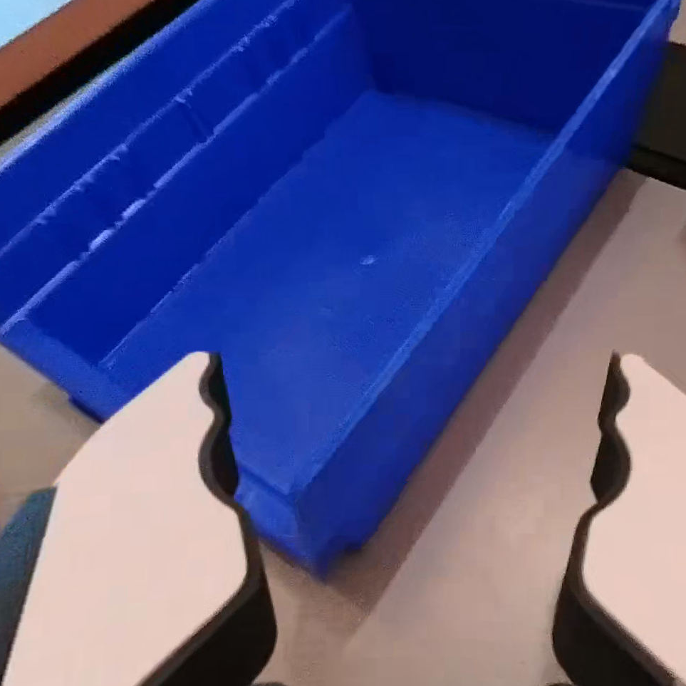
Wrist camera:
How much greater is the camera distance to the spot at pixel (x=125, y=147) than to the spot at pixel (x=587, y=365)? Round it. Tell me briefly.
Just about 5 centimetres.
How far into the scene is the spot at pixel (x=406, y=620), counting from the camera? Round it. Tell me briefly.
I'd say 22 centimetres.
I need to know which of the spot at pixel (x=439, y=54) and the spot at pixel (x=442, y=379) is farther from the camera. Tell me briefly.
The farther one is the spot at pixel (x=439, y=54).
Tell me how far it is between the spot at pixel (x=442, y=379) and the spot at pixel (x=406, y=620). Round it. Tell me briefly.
Around 10 centimetres.
